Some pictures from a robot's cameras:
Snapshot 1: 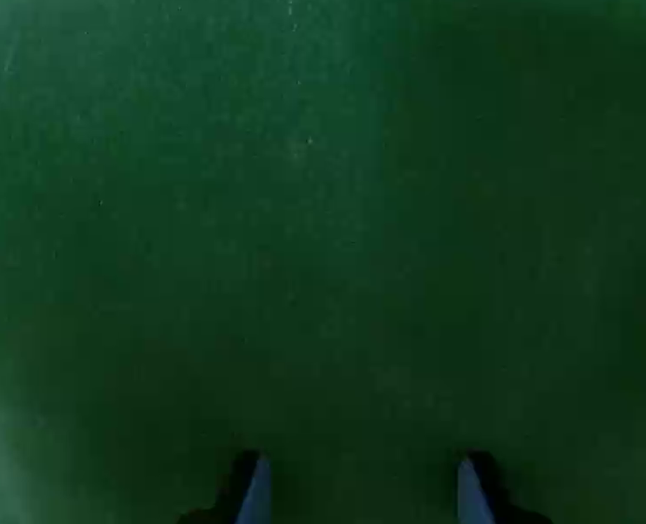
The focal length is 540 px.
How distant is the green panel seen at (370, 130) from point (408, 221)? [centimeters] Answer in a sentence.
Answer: Point (408, 221) and the green panel seen at (370, 130) sit about 2.0 cm from each other.
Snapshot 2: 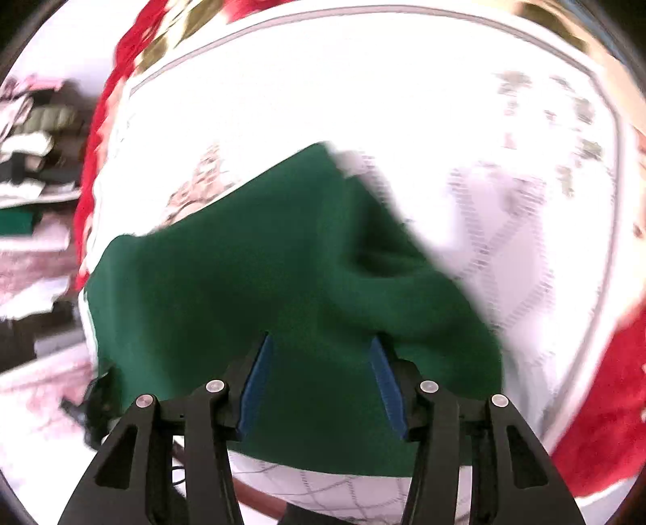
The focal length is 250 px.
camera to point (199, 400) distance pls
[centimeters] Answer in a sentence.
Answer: The distance between the camera and point (199, 400) comes out to 6.5 cm.
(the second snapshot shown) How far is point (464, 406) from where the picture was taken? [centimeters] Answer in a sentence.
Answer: Looking through the camera, point (464, 406) is about 6.4 cm away.
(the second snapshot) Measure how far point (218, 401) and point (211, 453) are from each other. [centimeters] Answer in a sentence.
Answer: Measured point to point, point (218, 401) and point (211, 453) are 2.3 cm apart.
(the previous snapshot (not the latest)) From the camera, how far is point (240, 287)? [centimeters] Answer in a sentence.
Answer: The z-distance from the camera to point (240, 287) is 11.3 cm.
